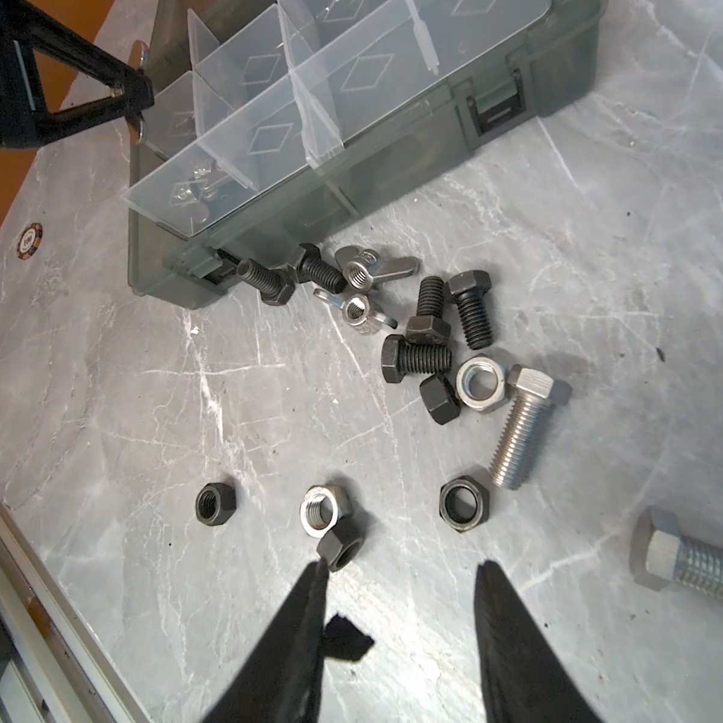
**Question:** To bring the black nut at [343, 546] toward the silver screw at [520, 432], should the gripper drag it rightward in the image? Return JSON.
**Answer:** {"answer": "yes"}

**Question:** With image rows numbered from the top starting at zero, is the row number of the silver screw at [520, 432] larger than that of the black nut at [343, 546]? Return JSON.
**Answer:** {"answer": "no"}

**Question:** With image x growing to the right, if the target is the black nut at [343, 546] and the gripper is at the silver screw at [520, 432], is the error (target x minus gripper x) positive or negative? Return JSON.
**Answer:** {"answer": "negative"}

